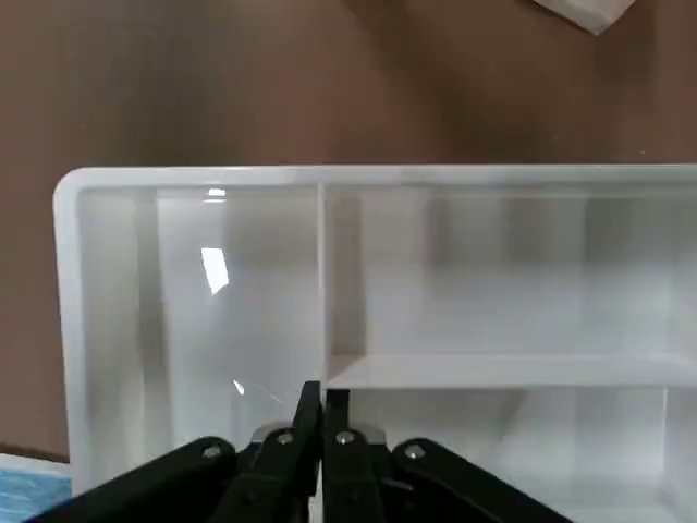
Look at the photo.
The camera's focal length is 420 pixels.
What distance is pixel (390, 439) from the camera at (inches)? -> roughly 7.0 inches
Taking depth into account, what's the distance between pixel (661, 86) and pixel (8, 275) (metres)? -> roughly 0.610 metres
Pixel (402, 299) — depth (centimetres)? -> roughly 17.2 centimetres
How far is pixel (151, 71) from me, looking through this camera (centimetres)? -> roughly 35.6 centimetres
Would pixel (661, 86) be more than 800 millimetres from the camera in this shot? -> no
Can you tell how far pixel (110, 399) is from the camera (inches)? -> roughly 6.3 inches
